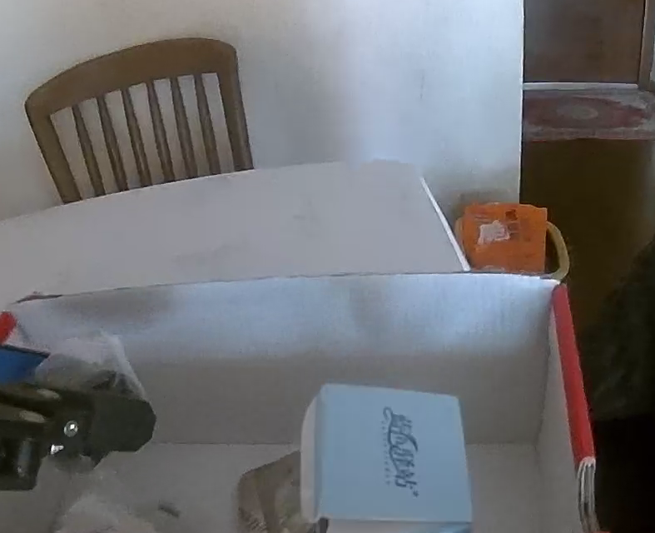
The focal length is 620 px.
Identify whichever of the spot at pixel 600,217 and the pale blue carton located at 384,457 lies farther from the camera.
Answer: The more distant is the spot at pixel 600,217.
Depth of the spot at pixel 25,225 minus depth of the spot at pixel 168,479 in meters? A rough figure will do.
Answer: It's 0.31 m deeper.
The spot at pixel 513,395 closer than the spot at pixel 539,217? (Y/N)
Answer: Y
Work out how far the spot at pixel 605,25 is from the camera's viewpoint. (Unit: meters) A rough figure will do.
Answer: Maybe 2.64 m.
What is the distance between the camera and the spot at pixel 546,383 in meters? A rough figure will do.
Answer: It's roughly 0.28 m from the lens.
The pale blue carton located at 384,457 to the spot at pixel 539,217, how far in meters? A rough figure will do.
Answer: roughly 1.21 m
distance from the spot at pixel 605,25 to the spot at pixel 600,217 in meters? A rough figure will do.
Answer: 1.34 m
